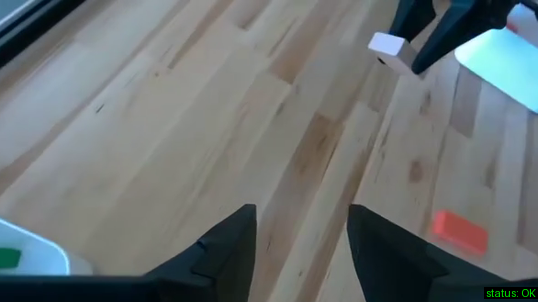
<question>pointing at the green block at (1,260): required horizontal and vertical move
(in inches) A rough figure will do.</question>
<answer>9 inches to the left / 4 inches down</answer>
